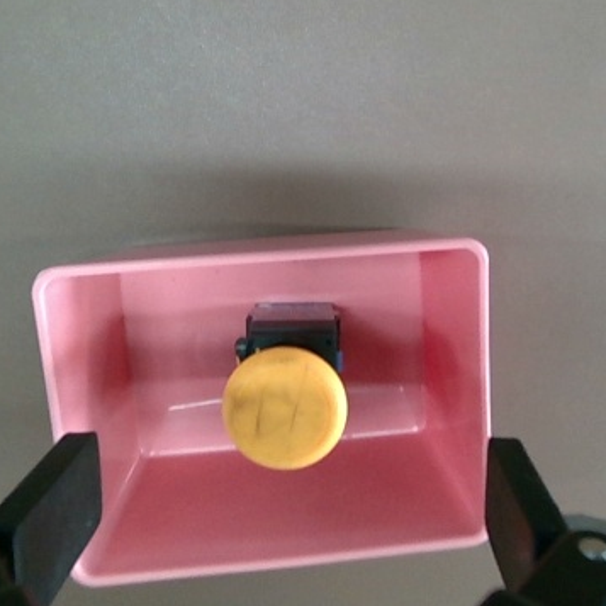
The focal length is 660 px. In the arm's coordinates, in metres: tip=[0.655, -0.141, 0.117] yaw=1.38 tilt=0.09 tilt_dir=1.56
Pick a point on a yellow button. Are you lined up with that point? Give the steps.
Yellow button: pixel (282, 406)
Where the gripper would land: (295, 398)
Error right in the picture ≈ -0.004 m
Error up in the picture ≈ -0.002 m
Picture right, in the arm's axes = (cos(yaw), sin(yaw)) = (cos(1.38), sin(1.38)) = (0.190, 0.982)
Picture up, in the arm's axes = (-sin(yaw), cos(yaw)) = (-0.982, 0.190)
Move = error right * picture right + error up * picture up = -0.004 * (0.190, 0.982) + (-0.002) * (-0.982, 0.190) = (0.001, -0.004) m
Goal = tip + move = (0.655, -0.141) + (0.001, -0.004) = (0.656, -0.145) m
Distance to move = sqrt(0.001^2 + (-0.004)^2) = 0.004 m
Lined up (within 0.02 m)? 0.004 < 0.02, so yes
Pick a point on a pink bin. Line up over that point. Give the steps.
Pink bin: pixel (140, 326)
Where the gripper would land: (295, 398)
Error right in the picture ≈ -0.063 m
Error up in the picture ≈ 0.003 m
Picture right, in the arm's axes = (cos(yaw), sin(yaw)) = (cos(1.38), sin(1.38)) = (0.190, 0.982)
Picture up, in the arm's axes = (-sin(yaw), cos(yaw)) = (-0.982, 0.190)
Move = error right * picture right + error up * picture up = -0.063 * (0.190, 0.982) + 0.003 * (-0.982, 0.190) = (-0.015, -0.061) m
Goal = tip + move = (0.655, -0.141) + (-0.015, -0.061) = (0.640, -0.202) m
Distance to move = sqrt((-0.015)^2 + (-0.061)^2) = 0.063 m
Lined up before moving (within 0.02 m)? 0.063 >= 0.02, so no
